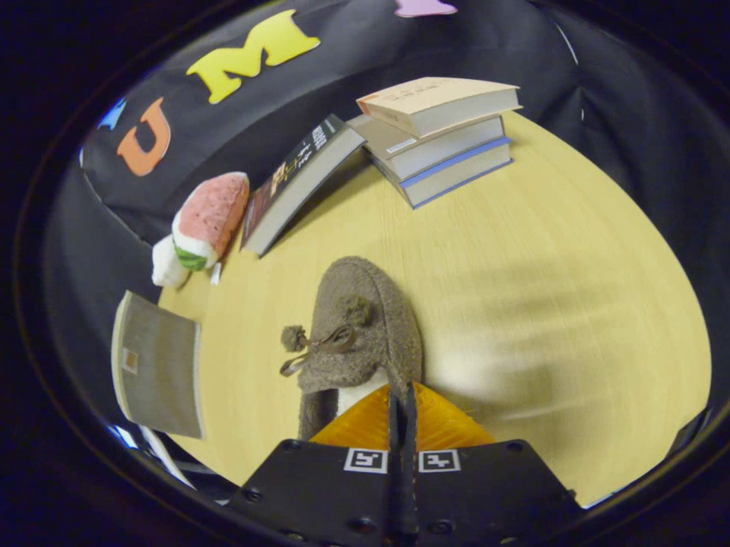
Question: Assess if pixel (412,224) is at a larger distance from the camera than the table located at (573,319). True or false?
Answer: True.

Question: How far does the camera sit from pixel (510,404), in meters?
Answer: 0.13 m.

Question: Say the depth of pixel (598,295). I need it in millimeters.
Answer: 137 mm.

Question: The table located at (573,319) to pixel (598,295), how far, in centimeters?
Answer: 4 cm.

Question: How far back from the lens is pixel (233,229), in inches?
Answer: 20 in.

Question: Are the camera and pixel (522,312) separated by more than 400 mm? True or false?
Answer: False.

